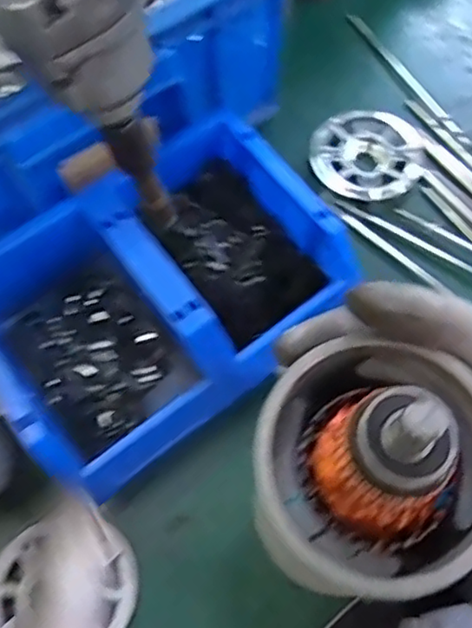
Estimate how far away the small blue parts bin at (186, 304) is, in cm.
40.1
